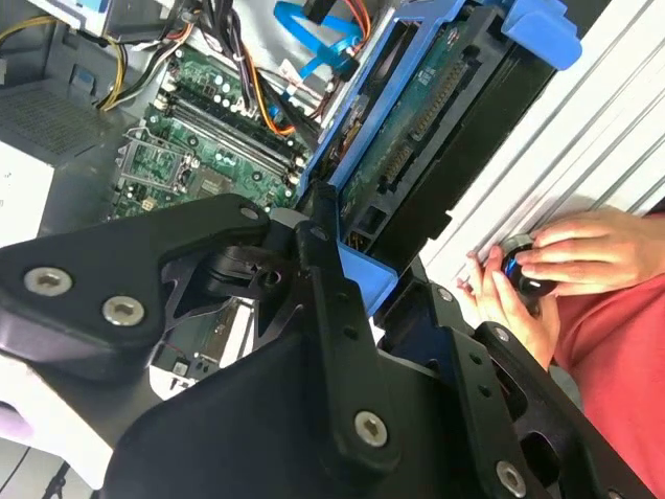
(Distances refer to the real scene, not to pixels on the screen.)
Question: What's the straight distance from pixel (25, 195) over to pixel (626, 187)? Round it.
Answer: 23 inches

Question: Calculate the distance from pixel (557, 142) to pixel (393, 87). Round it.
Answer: 15 inches

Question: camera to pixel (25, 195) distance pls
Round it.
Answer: 12 inches

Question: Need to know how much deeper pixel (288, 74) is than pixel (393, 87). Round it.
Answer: 9 inches

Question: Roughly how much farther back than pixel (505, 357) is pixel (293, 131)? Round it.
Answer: 11 inches

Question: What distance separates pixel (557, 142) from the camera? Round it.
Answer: 18 inches

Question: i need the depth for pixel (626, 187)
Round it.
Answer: 18 inches

